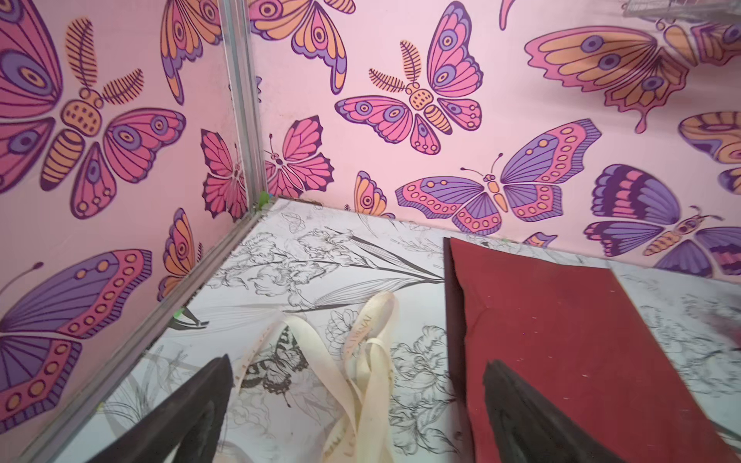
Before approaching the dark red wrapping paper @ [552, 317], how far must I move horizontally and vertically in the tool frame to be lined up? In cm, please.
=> Right: 27.5cm, down: 17.8cm
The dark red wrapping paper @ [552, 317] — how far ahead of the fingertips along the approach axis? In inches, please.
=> About 8.0in
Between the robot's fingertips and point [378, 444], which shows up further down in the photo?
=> Point [378, 444]
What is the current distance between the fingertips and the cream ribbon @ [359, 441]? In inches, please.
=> About 6.7in
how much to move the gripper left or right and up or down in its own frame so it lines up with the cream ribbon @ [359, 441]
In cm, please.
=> Right: 0.5cm, down: 16.1cm
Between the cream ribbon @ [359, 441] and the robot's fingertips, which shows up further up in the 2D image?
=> The robot's fingertips
